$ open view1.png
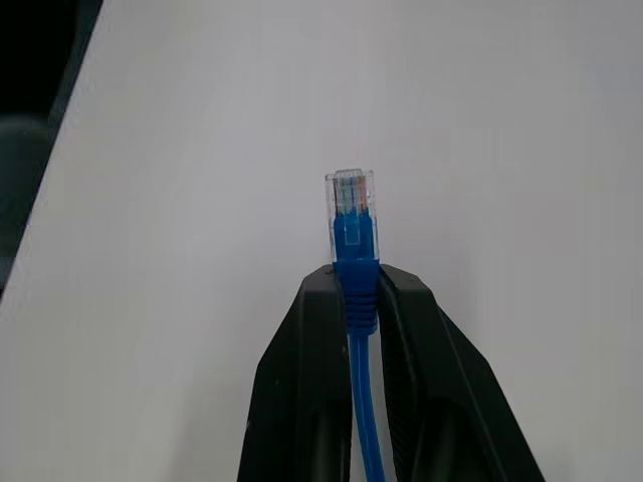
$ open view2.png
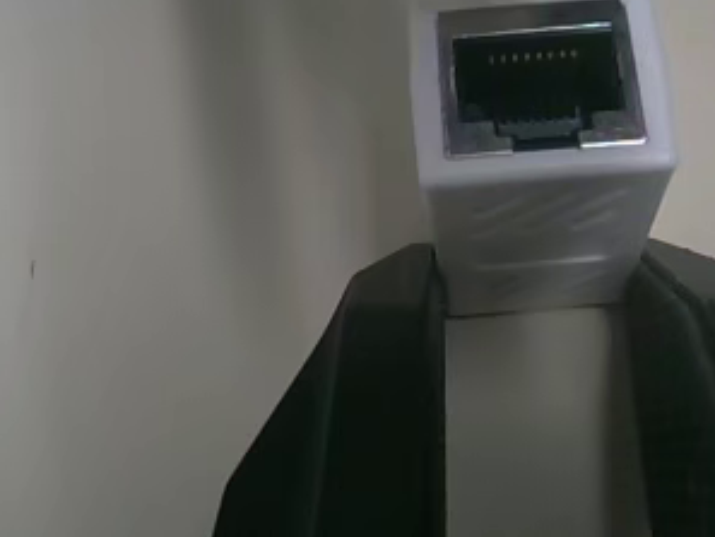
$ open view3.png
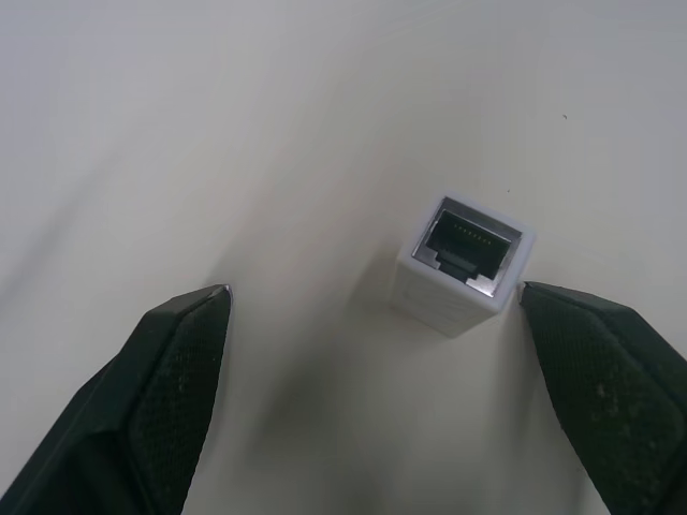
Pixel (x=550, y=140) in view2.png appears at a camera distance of 7.6 centimeters.
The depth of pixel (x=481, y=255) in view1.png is 13.4 centimeters.
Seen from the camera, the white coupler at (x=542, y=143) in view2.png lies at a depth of 7.6 centimeters.
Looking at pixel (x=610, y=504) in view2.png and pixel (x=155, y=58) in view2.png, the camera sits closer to pixel (x=610, y=504) in view2.png.
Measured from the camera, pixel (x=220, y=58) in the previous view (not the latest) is 11.5 centimeters away.
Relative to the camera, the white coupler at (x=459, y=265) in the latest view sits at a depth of 8.4 centimeters.
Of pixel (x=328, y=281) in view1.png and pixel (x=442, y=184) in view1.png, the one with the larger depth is pixel (x=442, y=184) in view1.png.
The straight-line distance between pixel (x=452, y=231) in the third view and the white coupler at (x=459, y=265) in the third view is 0.7 centimeters.
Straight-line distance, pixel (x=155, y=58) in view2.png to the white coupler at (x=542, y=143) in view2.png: 5.8 centimeters.
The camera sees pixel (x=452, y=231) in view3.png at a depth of 8.7 centimeters.
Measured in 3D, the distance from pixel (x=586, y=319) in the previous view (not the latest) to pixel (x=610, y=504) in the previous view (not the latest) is 1.9 centimeters.
